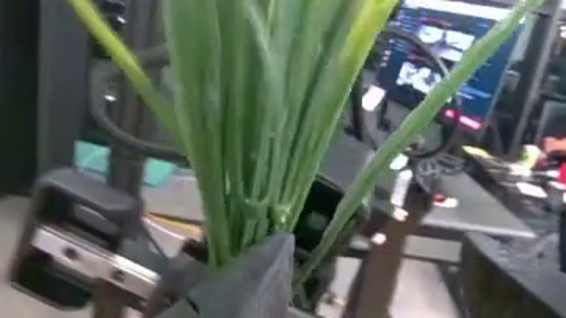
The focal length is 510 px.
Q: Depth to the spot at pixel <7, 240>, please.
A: 8.1 feet.
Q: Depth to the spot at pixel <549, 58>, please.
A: 11.4 feet.
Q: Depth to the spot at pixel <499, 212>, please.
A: 4.2 feet.
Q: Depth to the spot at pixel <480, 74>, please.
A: 3.7 feet.
